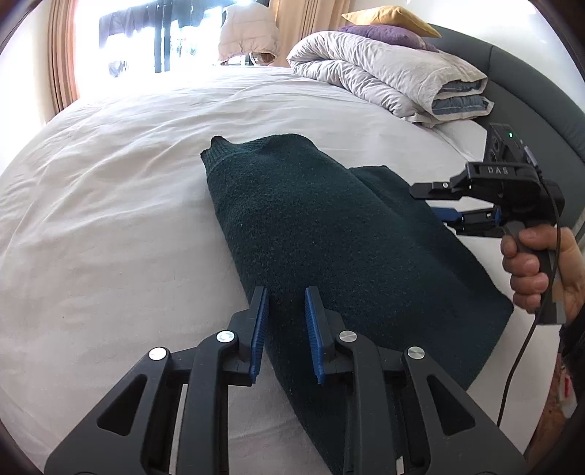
shallower of the surface at column 347, row 269 and the surface at column 250, row 55	surface at column 347, row 269
the surface at column 112, row 117 range from camera (centimetres)	40.3
the surface at column 320, row 414 z distance from camera (centimetres)	9.3
depth to the surface at column 234, row 58 (centimetres)	145.0
